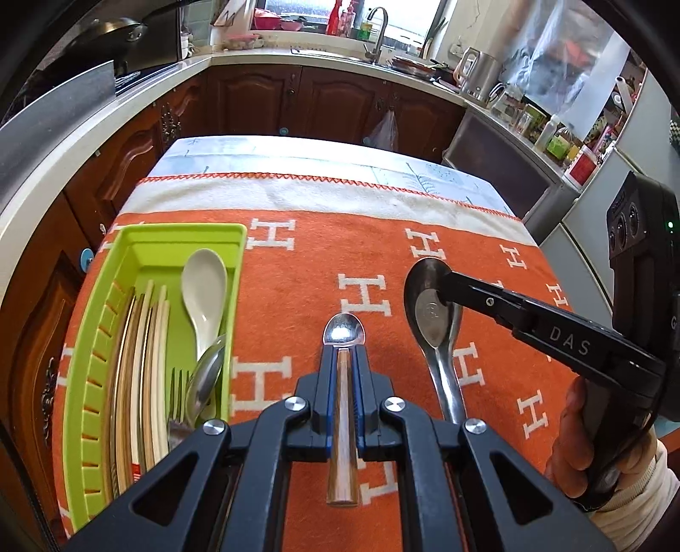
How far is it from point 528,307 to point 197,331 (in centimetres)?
20.5

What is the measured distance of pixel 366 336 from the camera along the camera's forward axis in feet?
0.691

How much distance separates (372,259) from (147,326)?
0.709 feet

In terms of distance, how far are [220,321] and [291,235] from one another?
0.117 meters

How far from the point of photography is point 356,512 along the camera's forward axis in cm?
12.8

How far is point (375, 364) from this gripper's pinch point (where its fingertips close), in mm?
78

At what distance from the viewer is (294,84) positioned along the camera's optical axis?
2.457 feet

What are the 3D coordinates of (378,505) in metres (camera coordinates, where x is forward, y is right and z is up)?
(0.133, 0.028, -0.151)

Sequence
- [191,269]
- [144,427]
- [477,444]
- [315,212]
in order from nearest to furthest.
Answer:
[477,444]
[144,427]
[191,269]
[315,212]

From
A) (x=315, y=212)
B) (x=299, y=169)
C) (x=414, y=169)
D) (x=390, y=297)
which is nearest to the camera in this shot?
(x=390, y=297)

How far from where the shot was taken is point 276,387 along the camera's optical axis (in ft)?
0.562

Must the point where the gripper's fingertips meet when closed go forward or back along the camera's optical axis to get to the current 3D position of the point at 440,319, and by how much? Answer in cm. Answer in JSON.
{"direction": "forward", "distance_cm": 2.9}

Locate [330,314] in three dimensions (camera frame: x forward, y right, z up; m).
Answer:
(0.215, -0.007, -0.022)

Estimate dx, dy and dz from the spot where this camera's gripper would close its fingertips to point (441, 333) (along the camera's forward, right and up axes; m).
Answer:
(0.028, 0.067, 0.005)

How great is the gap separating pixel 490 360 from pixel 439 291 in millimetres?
125

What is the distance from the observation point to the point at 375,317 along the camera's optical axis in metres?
0.222

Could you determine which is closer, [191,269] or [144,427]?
[144,427]

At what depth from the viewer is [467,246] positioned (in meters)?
0.316

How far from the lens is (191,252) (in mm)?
195

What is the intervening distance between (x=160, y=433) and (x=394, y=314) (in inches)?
8.30

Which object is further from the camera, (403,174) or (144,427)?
(403,174)

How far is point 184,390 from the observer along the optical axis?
14.9cm

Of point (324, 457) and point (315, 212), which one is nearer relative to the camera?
point (324, 457)

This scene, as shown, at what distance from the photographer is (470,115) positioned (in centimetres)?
85.5

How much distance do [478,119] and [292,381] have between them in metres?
1.183

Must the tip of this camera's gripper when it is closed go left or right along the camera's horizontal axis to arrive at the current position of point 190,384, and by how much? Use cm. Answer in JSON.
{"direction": "left", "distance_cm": 9.1}

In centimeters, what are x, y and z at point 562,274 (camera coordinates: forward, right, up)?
(57.5, 67.7, 4.1)
